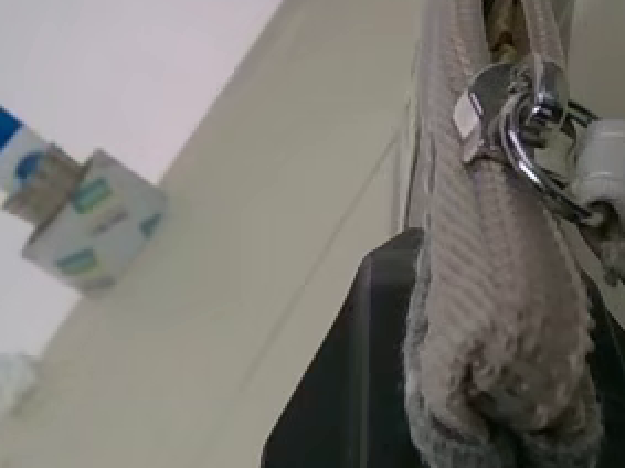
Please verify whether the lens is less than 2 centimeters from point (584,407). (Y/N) N.
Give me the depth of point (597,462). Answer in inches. Approximately 2.4 inches.
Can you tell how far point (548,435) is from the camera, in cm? Approximately 6.0 centimeters.
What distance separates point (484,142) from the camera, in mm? Approximately 73 millimeters.
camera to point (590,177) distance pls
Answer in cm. Approximately 6.9 centimeters.
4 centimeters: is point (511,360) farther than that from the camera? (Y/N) Y.
